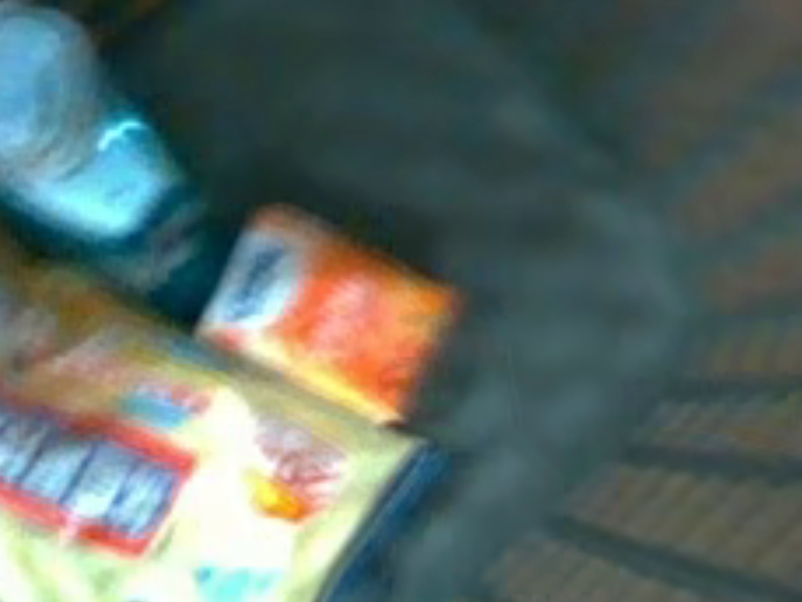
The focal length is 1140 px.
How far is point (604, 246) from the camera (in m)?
0.42
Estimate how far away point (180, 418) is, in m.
0.38
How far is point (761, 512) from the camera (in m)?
0.27
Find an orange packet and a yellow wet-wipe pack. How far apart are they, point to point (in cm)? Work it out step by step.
Orange packet: at (330, 313), depth ≈ 38.7 cm
Yellow wet-wipe pack: at (159, 502), depth ≈ 37.4 cm
Difference in the image plane ≈ 8.4 cm
Depth difference = 38.7 - 37.4 = 1.3 cm
Distance = √(difference in the image plane² + depth difference²) = √(8.4² + 1.3²) = 8.5 cm
